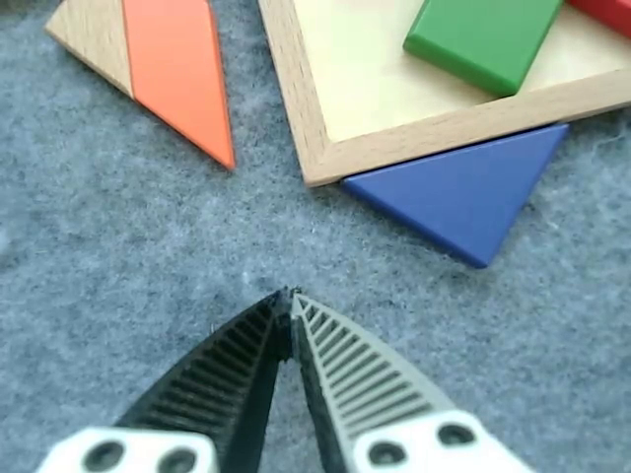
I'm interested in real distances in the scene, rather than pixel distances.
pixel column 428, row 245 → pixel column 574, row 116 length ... 5.4 centimetres.
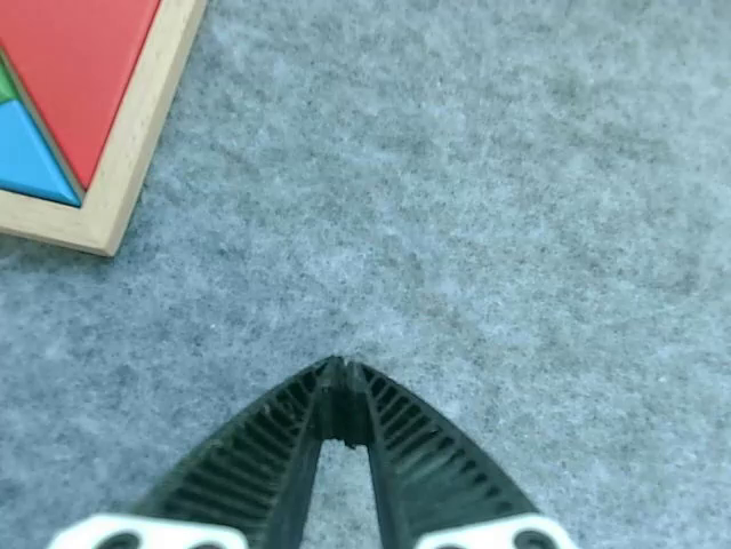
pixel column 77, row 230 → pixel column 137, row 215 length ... 1.6 centimetres.
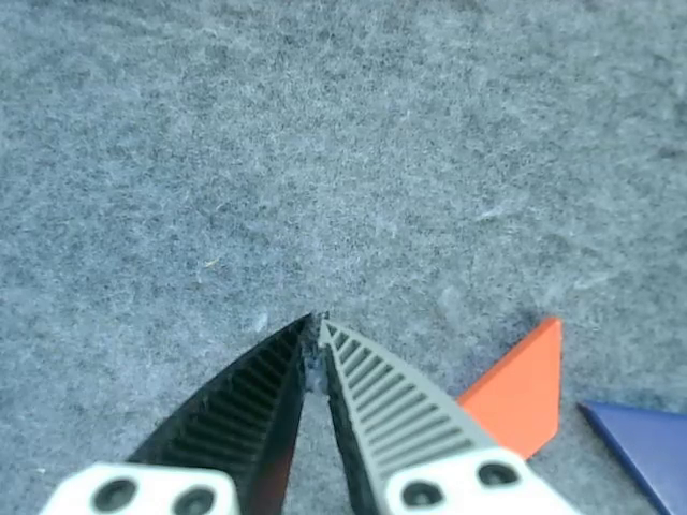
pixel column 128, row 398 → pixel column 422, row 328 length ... 9.9 centimetres.
